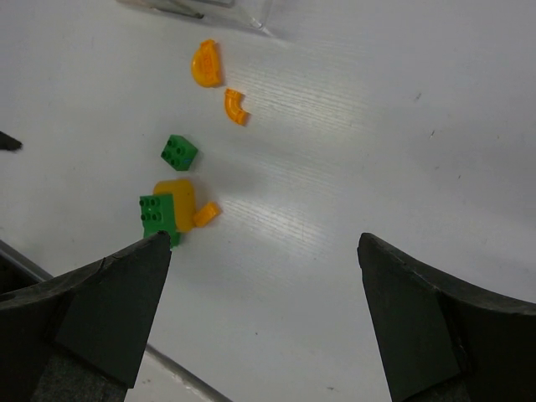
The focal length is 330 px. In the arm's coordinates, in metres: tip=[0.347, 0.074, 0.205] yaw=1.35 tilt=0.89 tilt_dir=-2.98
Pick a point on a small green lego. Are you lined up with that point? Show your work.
Small green lego: pixel (179, 152)
Where the gripper would land, going straight down: (354, 205)
Offset right in the image ≈ -0.197 m
Offset up in the image ≈ 0.055 m
Image right, in the arm's axes = (cos(yaw), sin(yaw)) = (cos(1.35), sin(1.35)) = (0.219, 0.976)
Image up, in the arm's axes = (-sin(yaw), cos(yaw)) = (-0.976, 0.219)
Move = offset right × image right + offset up × image up = -0.197 × (0.219, 0.976) + 0.055 × (-0.976, 0.219) = (-0.097, -0.180) m
Goal = tip + move = (0.347, 0.074) + (-0.097, -0.180) = (0.250, -0.106) m
Distance to move = √((-0.097)² + (-0.180)²) = 0.204 m
Lined up (within 0.02 m)? 0.204 ≥ 0.02, so no
